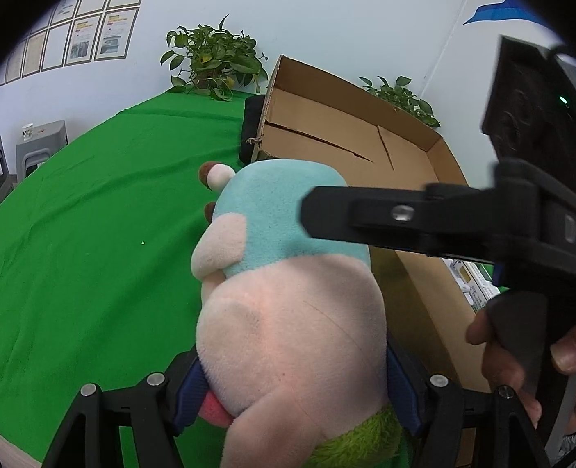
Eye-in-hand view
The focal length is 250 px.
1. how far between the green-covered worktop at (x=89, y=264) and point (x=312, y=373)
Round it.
19 cm
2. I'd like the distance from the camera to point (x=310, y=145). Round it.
37 cm
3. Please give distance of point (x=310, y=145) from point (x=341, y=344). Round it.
34 cm
